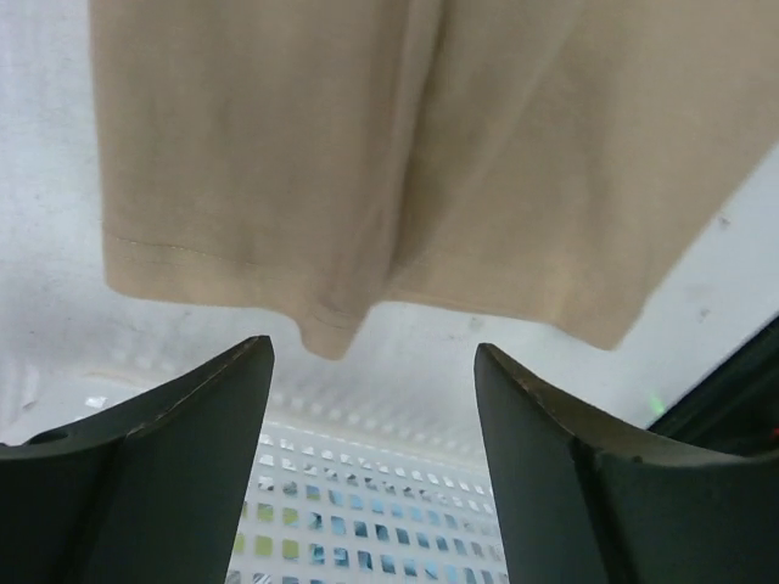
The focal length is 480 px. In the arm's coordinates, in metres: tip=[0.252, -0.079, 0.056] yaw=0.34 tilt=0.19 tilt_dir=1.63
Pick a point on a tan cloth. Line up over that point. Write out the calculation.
Tan cloth: pixel (314, 161)
Where the gripper would land: (369, 261)
Offset right in the image ≈ -0.017 m
Offset up in the image ≈ 0.042 m
Image right, in the arm's axes = (cos(yaw), sin(yaw)) = (cos(0.34), sin(0.34)) = (0.943, 0.333)
Image up, in the arm's axes = (-sin(yaw), cos(yaw)) = (-0.333, 0.943)
Move = offset right · image right + offset up · image up = -0.017 · (0.943, 0.333) + 0.042 · (-0.333, 0.943) = (-0.030, 0.034) m
New position = tip + move = (0.252, -0.079) + (-0.030, 0.034) = (0.222, -0.045) m
Distance to move = √((-0.030)² + 0.034²) = 0.045 m
Lined up before moving (within 0.02 m)? 0.045 ≥ 0.02, so no
